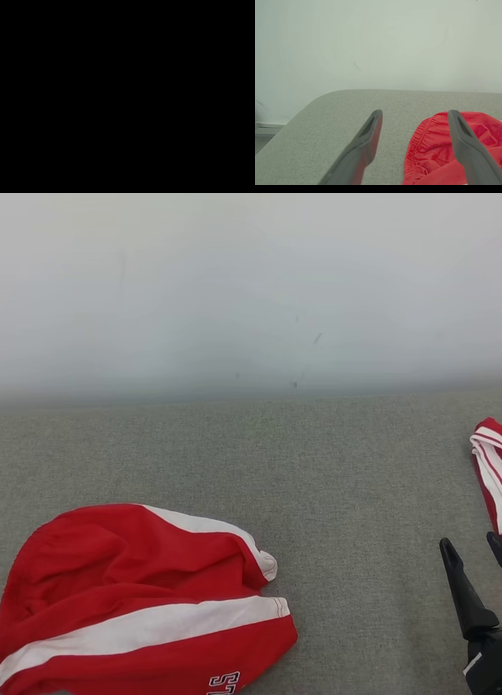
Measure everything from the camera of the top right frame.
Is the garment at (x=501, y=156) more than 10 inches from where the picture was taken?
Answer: No
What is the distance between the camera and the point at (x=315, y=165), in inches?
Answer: 10.5 inches or so.
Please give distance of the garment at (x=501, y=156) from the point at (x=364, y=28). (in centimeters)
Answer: About 51.4 centimeters.
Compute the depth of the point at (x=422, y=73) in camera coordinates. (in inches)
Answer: It's 22.9 inches away.
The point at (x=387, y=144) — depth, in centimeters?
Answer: Around 27.5 centimeters.
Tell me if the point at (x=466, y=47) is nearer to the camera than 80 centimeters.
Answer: Yes
